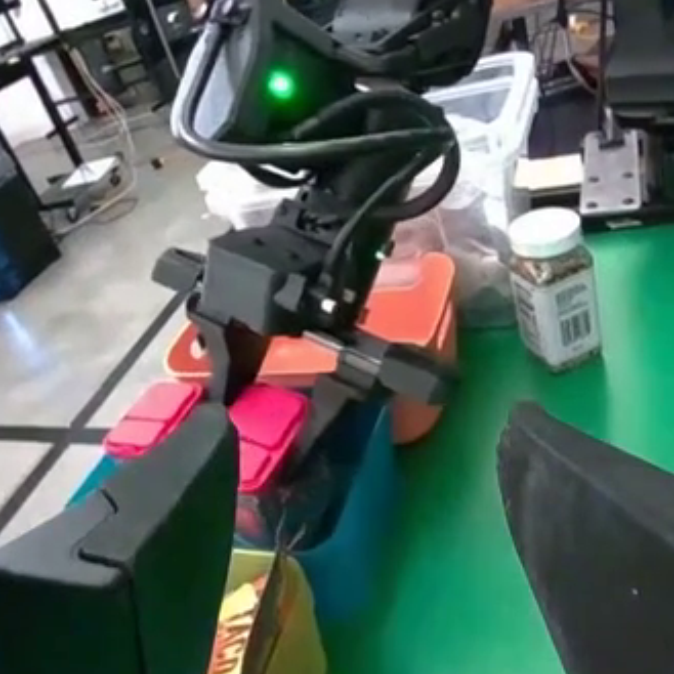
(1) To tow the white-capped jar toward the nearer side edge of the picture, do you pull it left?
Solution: no
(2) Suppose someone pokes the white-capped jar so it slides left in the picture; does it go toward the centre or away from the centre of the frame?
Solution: toward the centre
